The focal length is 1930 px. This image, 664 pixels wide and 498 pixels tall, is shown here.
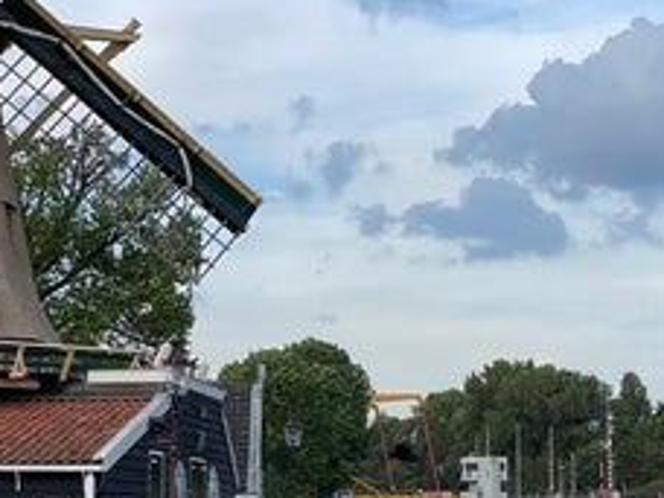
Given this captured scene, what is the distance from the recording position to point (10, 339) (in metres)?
29.4

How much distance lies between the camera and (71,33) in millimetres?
31812

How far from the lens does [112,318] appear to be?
4719 cm

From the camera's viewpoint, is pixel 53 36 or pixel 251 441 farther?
pixel 251 441

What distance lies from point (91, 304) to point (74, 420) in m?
21.0

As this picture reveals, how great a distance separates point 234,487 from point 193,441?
244 inches

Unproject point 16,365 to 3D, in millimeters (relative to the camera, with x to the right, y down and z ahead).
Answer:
(-4640, 1709, 28073)

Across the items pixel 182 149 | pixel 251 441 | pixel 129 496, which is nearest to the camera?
pixel 129 496

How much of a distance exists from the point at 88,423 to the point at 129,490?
136 cm

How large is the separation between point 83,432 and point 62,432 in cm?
31

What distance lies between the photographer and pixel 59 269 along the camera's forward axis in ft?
156

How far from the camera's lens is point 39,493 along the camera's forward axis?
84.2 feet

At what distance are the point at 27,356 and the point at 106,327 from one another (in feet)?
60.5

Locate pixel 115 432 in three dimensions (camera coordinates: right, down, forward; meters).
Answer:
(-2.92, 2.47, 25.82)

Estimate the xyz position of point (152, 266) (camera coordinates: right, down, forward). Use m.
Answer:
(-4.42, 0.43, 47.35)

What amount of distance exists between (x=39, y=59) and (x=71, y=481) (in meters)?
8.99

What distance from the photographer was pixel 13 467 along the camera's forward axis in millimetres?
25178

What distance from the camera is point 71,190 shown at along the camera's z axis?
46296 millimetres

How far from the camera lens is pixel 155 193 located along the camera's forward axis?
4247cm

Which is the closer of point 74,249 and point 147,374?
point 147,374

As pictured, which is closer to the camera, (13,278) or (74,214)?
(13,278)

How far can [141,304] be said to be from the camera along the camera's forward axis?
156 ft

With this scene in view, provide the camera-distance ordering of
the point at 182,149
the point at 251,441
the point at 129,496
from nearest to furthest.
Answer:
the point at 129,496 < the point at 182,149 < the point at 251,441
